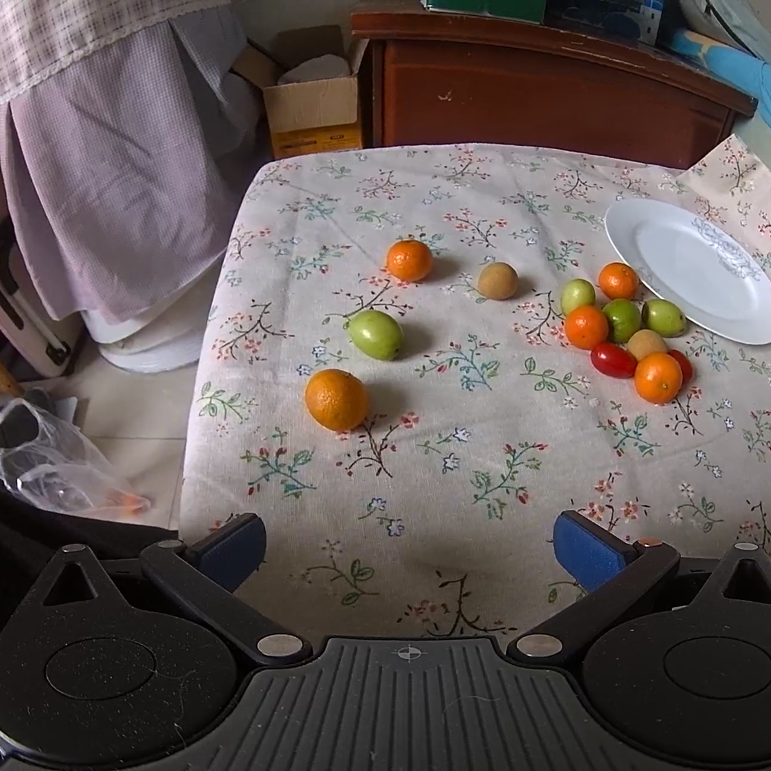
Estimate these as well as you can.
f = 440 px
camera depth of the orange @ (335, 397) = 8.7 inches
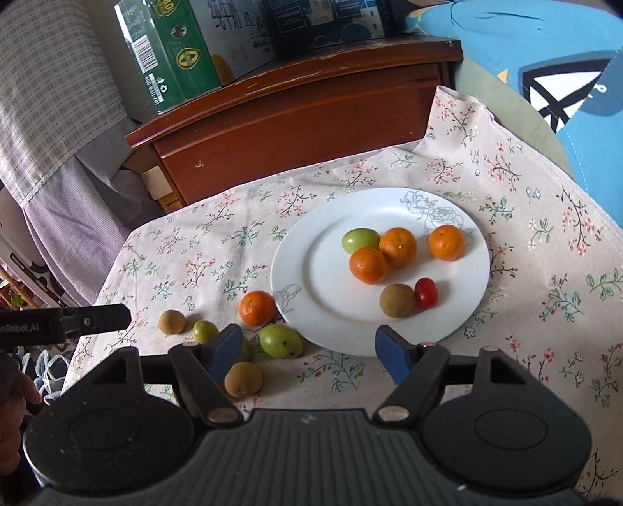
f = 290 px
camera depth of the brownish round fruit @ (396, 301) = 8.2 inches
